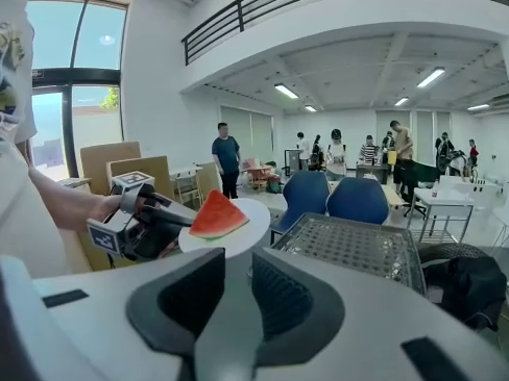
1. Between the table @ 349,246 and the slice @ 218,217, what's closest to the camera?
the slice
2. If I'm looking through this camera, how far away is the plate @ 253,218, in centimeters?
about 24.3 cm
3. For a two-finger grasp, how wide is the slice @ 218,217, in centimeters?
about 5.6 cm
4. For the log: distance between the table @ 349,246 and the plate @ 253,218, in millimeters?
about 635 mm
